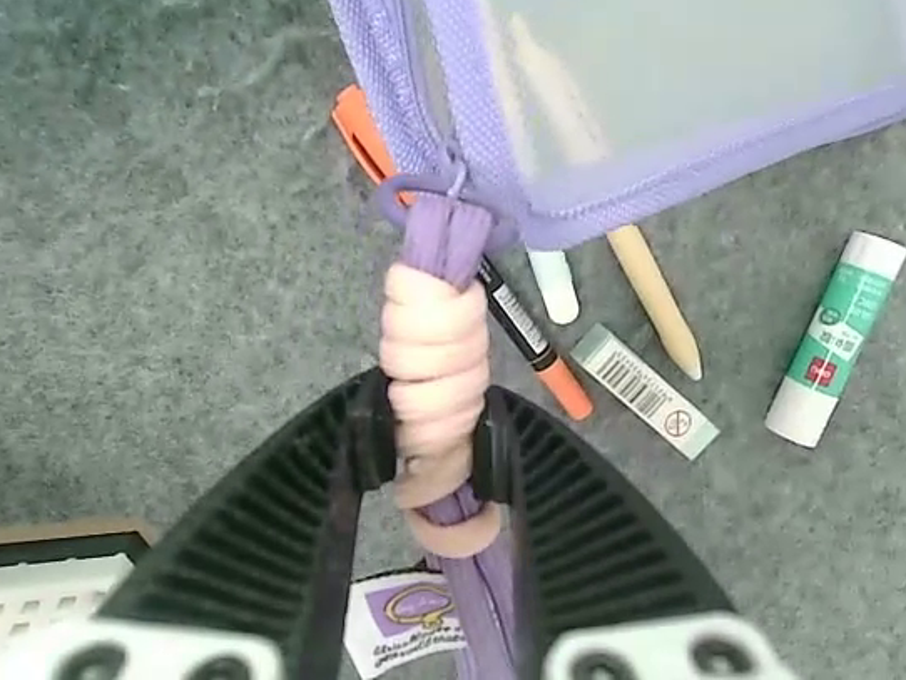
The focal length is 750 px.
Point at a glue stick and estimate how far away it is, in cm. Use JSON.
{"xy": [836, 338], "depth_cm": 27.8}
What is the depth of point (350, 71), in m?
0.244
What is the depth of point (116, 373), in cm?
25.0
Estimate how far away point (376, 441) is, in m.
0.116
